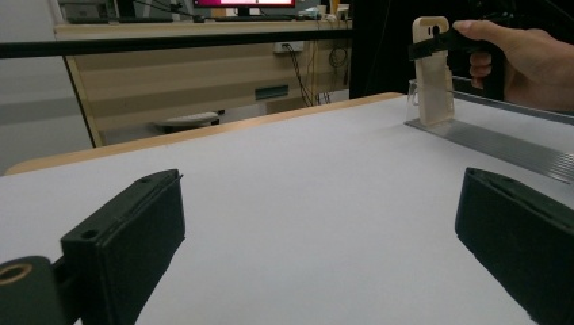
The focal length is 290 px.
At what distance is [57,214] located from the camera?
280 mm

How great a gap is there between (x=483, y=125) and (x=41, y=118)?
1.462m

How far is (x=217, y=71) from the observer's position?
4.792ft

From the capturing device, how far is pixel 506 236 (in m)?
0.075

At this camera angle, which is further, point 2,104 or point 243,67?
point 243,67

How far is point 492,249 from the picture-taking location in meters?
0.080

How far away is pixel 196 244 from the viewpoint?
245mm

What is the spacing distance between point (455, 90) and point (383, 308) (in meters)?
0.413

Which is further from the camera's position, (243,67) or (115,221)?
(243,67)

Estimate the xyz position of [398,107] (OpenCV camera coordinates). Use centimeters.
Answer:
(22.4, -11.1, 59.3)

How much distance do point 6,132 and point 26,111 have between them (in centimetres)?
10.5

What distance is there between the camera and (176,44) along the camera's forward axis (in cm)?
103.5

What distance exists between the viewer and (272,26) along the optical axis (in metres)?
1.473

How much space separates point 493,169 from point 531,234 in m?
0.348

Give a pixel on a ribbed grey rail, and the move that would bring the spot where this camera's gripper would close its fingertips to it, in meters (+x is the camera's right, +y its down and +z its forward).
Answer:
(500, 144), offset (0.284, -0.033, 0.290)

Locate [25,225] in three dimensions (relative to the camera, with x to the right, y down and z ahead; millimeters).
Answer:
(-240, 57, 266)

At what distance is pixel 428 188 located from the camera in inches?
12.56

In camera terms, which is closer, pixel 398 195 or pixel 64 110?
pixel 398 195
